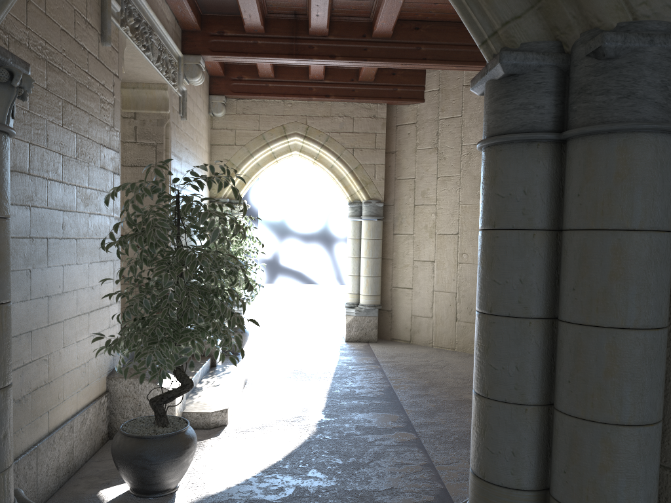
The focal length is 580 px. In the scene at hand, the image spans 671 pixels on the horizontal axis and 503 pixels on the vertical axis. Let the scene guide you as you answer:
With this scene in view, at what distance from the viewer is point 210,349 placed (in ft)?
9.49

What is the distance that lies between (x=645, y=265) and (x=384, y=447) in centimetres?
246

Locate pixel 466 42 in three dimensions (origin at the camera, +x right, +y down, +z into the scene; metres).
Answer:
(1.24, -2.23, 5.47)

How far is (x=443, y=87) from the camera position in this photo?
6.78m

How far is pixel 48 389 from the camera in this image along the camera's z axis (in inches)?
108

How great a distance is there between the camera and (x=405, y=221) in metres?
7.20

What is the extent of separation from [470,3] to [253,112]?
5.79 m

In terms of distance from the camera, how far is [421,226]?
23.1 feet

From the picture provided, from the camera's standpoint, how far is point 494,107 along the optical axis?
156 cm

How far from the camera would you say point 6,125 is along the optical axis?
1.55 meters

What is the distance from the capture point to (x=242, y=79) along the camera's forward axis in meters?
6.85

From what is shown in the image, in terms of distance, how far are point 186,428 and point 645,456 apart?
2.08m

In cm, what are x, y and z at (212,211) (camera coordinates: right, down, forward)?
(-63, -34, 297)

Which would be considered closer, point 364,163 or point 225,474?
point 225,474

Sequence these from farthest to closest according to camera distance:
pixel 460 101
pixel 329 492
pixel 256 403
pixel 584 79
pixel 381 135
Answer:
pixel 381 135 > pixel 460 101 > pixel 256 403 > pixel 329 492 > pixel 584 79

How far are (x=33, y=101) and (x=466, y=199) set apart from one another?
496 cm

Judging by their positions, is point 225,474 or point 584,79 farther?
point 225,474

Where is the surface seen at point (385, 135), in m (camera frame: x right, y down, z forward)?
(0.61, -1.75, 7.10)

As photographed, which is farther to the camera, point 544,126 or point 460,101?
point 460,101

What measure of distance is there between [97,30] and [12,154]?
4.20 ft

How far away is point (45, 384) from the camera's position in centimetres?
271

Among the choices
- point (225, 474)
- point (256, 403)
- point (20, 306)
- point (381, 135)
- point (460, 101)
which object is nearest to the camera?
point (20, 306)

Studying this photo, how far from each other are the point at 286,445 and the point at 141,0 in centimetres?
313
